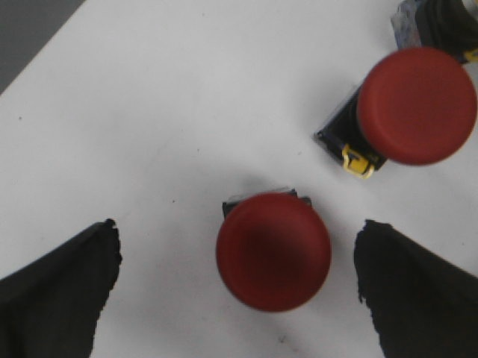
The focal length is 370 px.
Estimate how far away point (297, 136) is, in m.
0.197
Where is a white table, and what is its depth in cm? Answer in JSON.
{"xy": [172, 112], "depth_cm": 19.8}
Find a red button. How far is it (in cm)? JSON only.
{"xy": [274, 251], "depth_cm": 12.1}
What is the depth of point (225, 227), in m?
0.123
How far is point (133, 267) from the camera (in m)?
0.112
